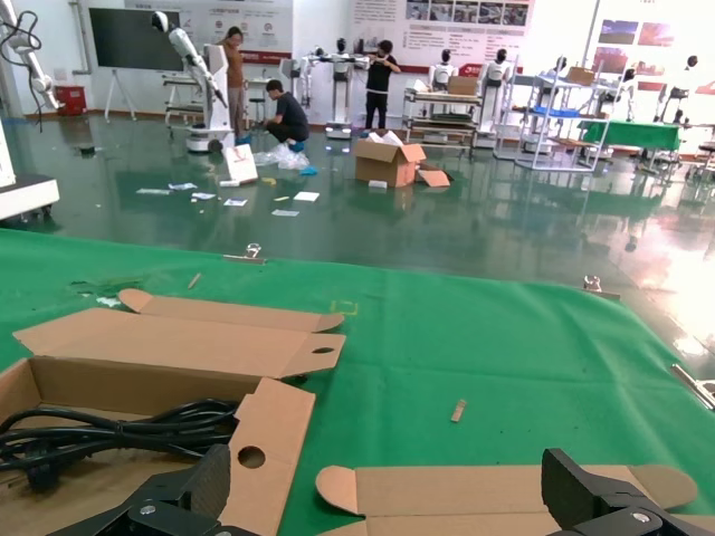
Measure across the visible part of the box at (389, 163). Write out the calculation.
Real size ≈ 56.0 cm
Endpoints: (356, 161), (414, 166)
Size in pixels = sqrt((414 - 356)^2 + (166 - 161)^2) = 58 px
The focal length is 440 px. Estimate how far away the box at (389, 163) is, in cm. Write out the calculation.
Distance from the camera = focal length * real size / size in pixels = 440 * 56.0 / 58 = 424.8 cm
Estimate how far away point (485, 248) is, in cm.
296.2
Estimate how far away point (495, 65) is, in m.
5.05
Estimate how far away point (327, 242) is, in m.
2.92
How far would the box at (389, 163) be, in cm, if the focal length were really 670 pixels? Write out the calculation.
Distance from the camera = focal length * real size / size in pixels = 670 * 56.0 / 58 = 646.9 cm
